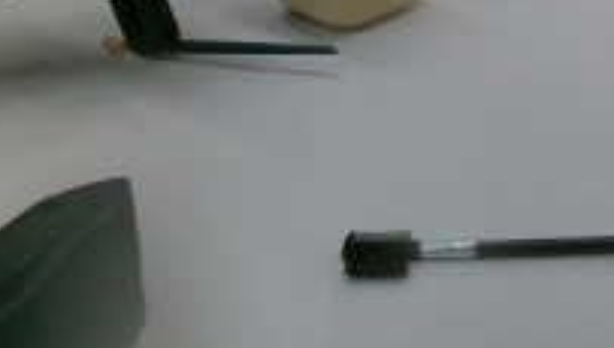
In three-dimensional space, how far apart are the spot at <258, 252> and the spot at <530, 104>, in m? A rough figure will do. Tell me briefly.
Roughly 0.16 m in a straight line.
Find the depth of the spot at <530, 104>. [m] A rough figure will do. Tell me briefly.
I'd say 0.32 m.
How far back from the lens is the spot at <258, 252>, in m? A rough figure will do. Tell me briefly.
Depth: 0.26 m.
